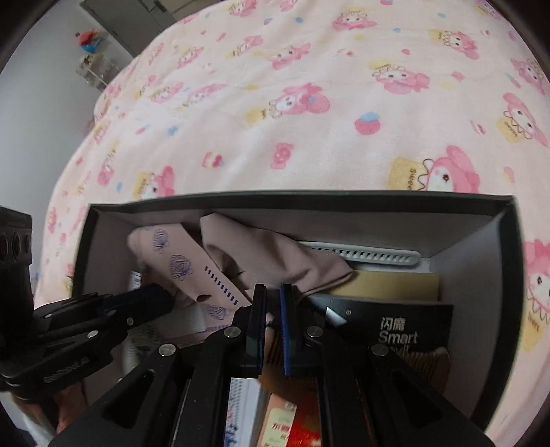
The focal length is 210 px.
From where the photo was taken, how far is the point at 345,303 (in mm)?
113

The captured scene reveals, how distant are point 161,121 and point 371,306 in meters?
0.392

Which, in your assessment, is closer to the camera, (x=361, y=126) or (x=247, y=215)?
(x=247, y=215)

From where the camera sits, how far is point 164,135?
0.262m

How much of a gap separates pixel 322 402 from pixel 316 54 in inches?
15.55

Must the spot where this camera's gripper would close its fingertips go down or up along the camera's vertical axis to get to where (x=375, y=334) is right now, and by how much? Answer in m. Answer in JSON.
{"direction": "down", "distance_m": 0.020}

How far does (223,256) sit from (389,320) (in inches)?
4.20

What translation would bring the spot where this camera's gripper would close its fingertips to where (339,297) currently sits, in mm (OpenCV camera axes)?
(39, 1, -12)

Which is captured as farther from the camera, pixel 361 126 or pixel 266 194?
pixel 361 126

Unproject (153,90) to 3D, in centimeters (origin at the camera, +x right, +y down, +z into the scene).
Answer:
(-30.5, -37.3, 38.8)

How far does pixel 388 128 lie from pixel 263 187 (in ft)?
0.462

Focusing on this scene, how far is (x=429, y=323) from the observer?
9.1cm

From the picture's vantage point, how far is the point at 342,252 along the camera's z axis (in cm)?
13.5

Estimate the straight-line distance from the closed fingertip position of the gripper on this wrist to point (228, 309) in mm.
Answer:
33

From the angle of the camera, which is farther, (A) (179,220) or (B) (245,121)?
(B) (245,121)

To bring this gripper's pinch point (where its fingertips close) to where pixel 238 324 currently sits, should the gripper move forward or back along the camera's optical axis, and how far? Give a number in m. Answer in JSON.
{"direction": "back", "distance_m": 0.044}

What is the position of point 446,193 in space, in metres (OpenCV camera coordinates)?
(0.063, -0.015, 0.056)

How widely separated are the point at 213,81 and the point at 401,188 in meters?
0.385

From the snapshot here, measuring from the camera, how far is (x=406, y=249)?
11.9 cm

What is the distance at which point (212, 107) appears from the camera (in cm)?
25.1

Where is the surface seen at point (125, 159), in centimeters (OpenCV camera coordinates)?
(-26.3, -13.5, 29.4)

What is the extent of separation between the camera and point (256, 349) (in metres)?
0.071

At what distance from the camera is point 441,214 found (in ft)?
0.211

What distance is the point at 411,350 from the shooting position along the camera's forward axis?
0.087 m

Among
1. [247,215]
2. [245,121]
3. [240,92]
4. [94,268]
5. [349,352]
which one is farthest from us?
[240,92]

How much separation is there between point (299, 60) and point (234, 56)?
0.189m

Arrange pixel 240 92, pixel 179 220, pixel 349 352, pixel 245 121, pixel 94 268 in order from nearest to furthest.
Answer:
1. pixel 349 352
2. pixel 179 220
3. pixel 94 268
4. pixel 245 121
5. pixel 240 92
